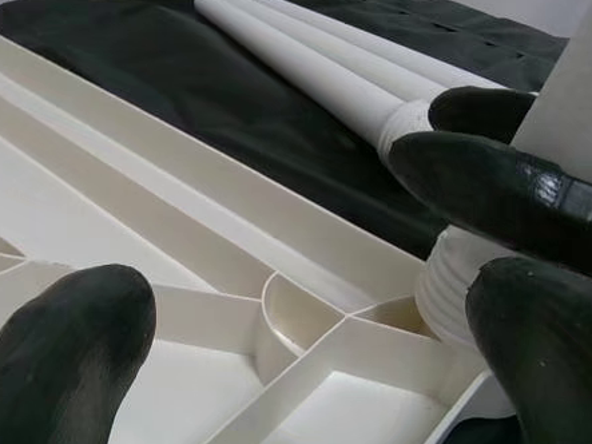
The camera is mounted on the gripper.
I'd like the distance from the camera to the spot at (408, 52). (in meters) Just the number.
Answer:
0.437
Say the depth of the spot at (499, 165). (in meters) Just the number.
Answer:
0.166
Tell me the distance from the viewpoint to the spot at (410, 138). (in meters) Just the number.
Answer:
0.185
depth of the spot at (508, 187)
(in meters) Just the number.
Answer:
0.164
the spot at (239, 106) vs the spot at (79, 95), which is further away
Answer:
spot at (239, 106)
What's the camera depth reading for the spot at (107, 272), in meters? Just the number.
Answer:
0.090
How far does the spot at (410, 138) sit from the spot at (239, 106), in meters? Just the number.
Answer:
0.220
